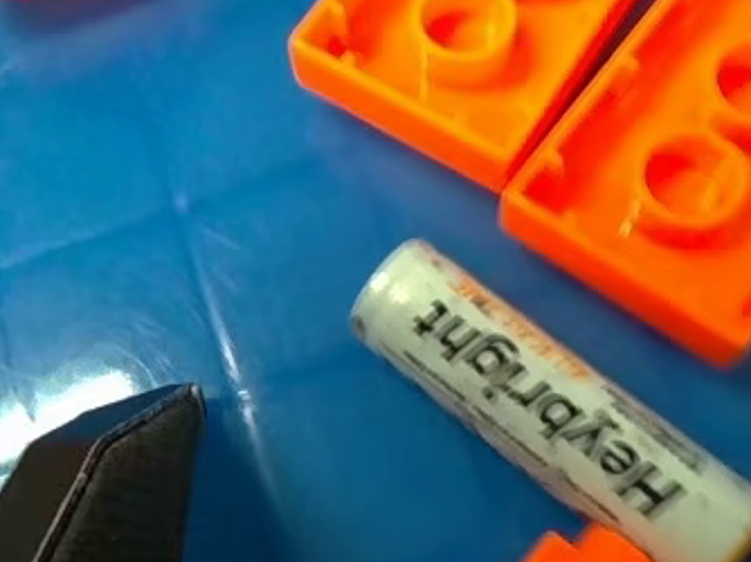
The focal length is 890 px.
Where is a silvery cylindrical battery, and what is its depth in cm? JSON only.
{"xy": [569, 425], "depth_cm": 9.3}
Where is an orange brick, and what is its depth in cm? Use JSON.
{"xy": [704, 165], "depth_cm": 10.2}
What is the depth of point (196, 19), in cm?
12.1
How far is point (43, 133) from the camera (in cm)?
11.7
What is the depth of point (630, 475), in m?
0.092
